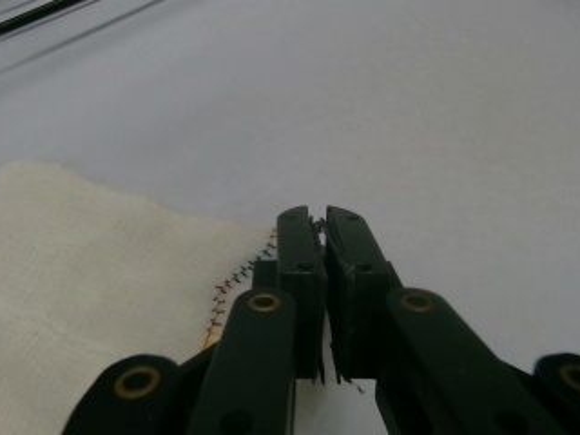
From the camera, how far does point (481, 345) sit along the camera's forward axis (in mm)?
61

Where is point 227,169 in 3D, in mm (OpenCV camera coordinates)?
(-26, -20, 165)

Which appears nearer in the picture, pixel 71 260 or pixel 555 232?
pixel 71 260

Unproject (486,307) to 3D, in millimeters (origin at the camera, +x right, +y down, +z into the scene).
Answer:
(73, 33, 147)

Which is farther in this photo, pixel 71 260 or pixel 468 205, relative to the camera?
pixel 468 205

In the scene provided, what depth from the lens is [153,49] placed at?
19.3cm

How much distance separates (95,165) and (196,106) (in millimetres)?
52

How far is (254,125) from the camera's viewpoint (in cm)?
17.6

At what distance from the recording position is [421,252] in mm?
155

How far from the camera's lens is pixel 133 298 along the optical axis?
137mm

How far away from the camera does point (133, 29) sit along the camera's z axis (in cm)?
19.8

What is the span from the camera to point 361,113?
7.27 inches

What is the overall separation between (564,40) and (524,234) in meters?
0.132

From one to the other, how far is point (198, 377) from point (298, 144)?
0.126 m

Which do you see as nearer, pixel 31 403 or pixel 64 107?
pixel 31 403

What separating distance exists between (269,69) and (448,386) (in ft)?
0.564

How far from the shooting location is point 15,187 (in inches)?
6.01

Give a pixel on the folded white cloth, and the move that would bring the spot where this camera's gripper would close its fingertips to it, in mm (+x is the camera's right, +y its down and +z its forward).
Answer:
[55,298], offset (-89, 21, 21)
